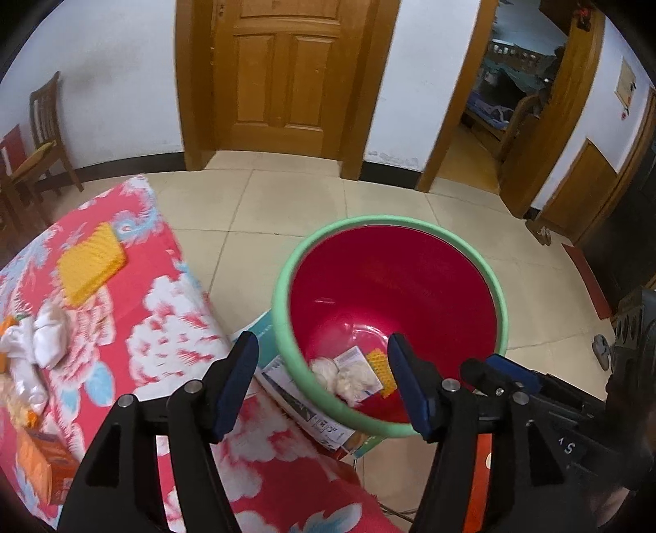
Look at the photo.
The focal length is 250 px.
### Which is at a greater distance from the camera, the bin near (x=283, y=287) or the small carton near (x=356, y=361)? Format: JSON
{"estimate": "small carton"}

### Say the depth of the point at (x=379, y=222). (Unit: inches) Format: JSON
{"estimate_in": 11.6}

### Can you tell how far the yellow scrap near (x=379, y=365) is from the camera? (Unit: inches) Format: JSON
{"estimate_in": 16.3}

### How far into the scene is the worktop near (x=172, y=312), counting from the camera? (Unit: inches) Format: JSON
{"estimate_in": 6.7}

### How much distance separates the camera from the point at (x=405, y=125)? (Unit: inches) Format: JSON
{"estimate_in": 41.3}

